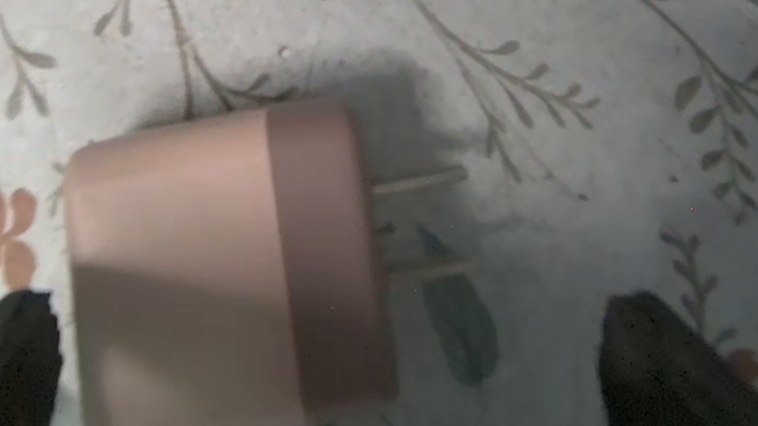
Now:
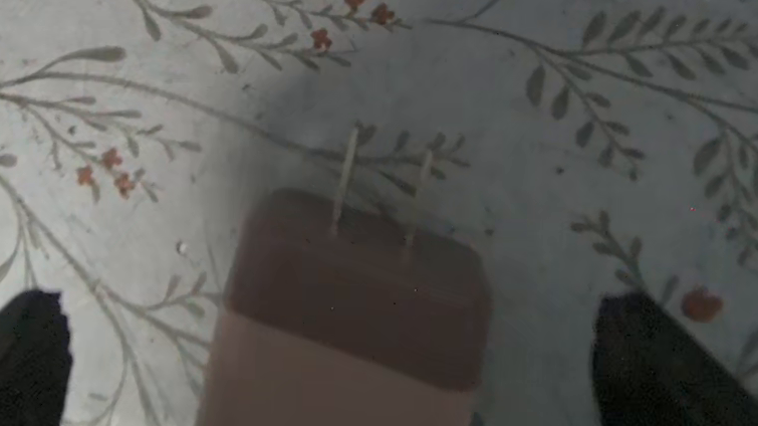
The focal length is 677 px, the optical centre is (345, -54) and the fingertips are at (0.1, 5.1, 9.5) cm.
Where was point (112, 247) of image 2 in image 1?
[217, 15]
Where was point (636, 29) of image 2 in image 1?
out of view
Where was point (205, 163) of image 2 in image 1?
out of view
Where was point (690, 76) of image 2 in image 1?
out of view
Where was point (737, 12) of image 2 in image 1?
out of view
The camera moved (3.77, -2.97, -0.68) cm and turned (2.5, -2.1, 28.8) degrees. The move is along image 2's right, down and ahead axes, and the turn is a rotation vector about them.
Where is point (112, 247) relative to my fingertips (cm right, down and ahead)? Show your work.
Same point in image 1: (217, 15)
Lens distortion: small
Corrected for the turn = (217, 15) rotated by (-2.5, 2.1, -28.8) degrees = (297, 91)
Parallax in x = 297 − 112 = 185 px
Pixels from centre = 297 − 345 = -48 px
Depth = (focal length × move right − pixels from centre × move ahead) / parallax = (677 × 3.77 − (-48) × (-0.68)) / 185 = (2552.29 − 32.64) / 185 = 2519.65 / 185 = 13.6 cm
Right of the camera ≈ -4.7 cm
Down from the camera ≈ 5.6 cm
From the fingertips = (right, down, depth) − fingertips = (-4.7, 5.6, 13.6) − (0.1, 5.1, 9.5) = (-4.8, 0.5, 4.1) cm
Would closing now pinch that exact spot? no
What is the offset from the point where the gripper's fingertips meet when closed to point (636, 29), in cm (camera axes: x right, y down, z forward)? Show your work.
Same point in image 1: out of view, so can't triangulate
Depth by eye ≈ 13.0 cm
Right of the camera = (x − centre x) × depth / focal length = (636 − 345) × 13.0 / 677 = 5.6 cm
Down from the camera = (y − centre y) × depth / focal length = (29 − (-54)) × 13.0 / 677 = 1.6 cm
From the fingertips = (right, down, depth) − fingertips = (5.6, 1.6, 13.0) − (0.1, 5.1, 9.5) = (5.5, -3.5, 3.5) cm
Would closing now pinch that exact spot? no
